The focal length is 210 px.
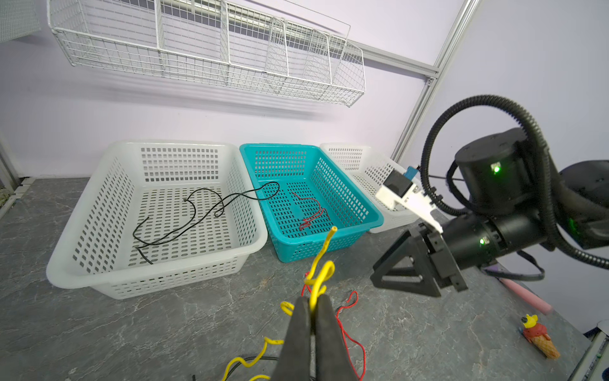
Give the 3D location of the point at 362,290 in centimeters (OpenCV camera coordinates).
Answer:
(11.3, 20.2, 44.9)

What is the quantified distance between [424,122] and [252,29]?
73.0 cm

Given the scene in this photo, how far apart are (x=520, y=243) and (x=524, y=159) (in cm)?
8.7

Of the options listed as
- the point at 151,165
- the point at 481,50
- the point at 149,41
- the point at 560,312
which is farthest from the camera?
the point at 481,50

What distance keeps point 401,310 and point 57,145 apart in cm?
82.2

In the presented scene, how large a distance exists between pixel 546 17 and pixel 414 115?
1.337 ft

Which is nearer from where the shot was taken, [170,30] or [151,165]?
[170,30]

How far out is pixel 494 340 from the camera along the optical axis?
1.429 feet

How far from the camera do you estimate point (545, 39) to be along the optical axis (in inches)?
22.94

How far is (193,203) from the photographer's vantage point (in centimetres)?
51.3

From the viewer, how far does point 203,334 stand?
0.325 meters

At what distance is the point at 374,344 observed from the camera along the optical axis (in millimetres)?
373

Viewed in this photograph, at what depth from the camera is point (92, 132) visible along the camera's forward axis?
495 millimetres

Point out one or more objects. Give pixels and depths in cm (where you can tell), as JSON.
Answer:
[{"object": "red cable", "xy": [313, 214]}, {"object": "teal basket", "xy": [344, 194], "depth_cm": 58.4}, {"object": "yellow cable", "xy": [322, 252]}]

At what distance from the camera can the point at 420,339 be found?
15.66 inches

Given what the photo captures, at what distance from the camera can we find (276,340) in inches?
13.37

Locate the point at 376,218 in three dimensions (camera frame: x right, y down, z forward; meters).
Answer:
(0.156, 0.066, 0.490)

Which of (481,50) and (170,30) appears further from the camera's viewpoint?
(481,50)
